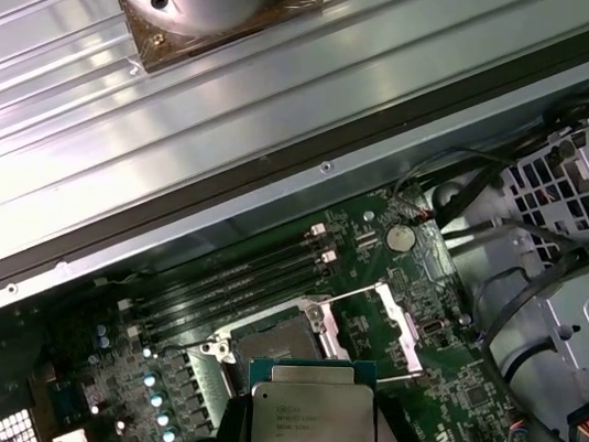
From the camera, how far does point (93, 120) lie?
360 mm

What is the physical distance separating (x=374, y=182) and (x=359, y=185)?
16 millimetres

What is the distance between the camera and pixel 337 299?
1.039 feet

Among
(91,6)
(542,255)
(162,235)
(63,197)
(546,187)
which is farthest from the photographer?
(91,6)

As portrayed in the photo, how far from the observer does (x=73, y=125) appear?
0.36 m

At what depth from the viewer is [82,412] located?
30.1 cm

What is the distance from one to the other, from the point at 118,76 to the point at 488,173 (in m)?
0.31

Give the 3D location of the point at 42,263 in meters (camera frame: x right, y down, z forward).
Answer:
(-0.103, 0.018, 0.171)

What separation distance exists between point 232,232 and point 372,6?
9.20 inches

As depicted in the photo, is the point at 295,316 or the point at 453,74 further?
the point at 453,74

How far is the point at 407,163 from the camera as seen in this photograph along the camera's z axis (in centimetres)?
28.5

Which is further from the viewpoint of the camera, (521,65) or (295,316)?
(295,316)

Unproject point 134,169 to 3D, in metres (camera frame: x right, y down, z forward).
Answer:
(-0.131, -0.042, 0.353)

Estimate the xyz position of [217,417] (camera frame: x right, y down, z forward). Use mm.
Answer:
(-55, 140, 302)

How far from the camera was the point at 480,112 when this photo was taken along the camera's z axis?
182mm

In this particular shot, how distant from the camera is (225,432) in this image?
4.88 inches

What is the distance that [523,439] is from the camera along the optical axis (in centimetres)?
30.4

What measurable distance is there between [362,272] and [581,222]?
0.14 meters

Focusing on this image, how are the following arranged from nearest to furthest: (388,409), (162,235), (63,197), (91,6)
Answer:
1. (388,409)
2. (162,235)
3. (63,197)
4. (91,6)

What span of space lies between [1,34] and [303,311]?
352 millimetres

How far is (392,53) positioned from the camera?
0.37 meters

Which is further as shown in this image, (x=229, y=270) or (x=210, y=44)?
(x=210, y=44)

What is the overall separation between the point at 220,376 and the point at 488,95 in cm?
24.4
